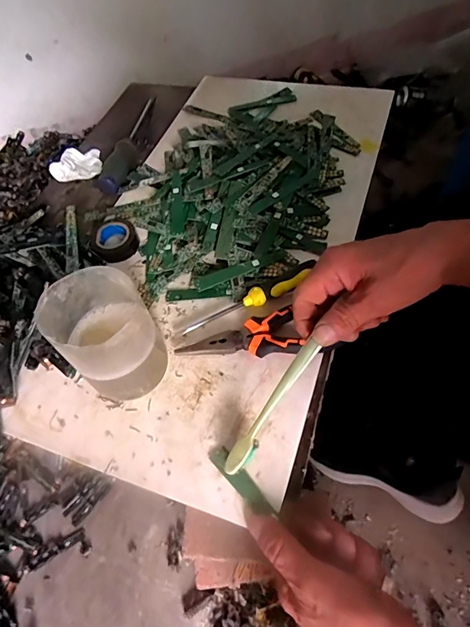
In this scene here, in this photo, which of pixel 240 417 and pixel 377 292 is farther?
pixel 240 417

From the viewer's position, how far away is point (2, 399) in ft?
1.195

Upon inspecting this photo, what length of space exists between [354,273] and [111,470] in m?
0.249

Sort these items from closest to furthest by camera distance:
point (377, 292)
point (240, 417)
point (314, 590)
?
point (314, 590), point (377, 292), point (240, 417)

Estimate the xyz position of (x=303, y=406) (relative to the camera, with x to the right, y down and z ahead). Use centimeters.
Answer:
(5.9, 8.0, 35.5)

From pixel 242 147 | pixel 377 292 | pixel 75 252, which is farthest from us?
pixel 242 147

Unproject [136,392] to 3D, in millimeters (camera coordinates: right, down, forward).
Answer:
(-83, 67, 350)

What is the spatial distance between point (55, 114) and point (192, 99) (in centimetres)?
72.2

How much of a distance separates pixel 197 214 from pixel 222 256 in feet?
0.232

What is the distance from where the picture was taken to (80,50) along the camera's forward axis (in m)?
1.033

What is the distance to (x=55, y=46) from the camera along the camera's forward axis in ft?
3.359

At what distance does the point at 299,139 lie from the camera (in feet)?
1.707

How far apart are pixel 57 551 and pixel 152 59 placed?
111.9cm

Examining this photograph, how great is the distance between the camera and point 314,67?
1.129 meters

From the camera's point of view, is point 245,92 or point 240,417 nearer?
point 240,417

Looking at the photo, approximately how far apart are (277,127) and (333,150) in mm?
79

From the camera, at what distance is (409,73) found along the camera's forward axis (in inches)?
42.62

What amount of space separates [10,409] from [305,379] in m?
0.266

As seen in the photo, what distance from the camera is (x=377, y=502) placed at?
69.2cm

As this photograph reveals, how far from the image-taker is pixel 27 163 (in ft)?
3.813

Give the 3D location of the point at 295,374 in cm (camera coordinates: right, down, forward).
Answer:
(4.8, 4.8, 32.6)

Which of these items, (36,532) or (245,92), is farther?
(36,532)

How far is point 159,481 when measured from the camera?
1.079 ft
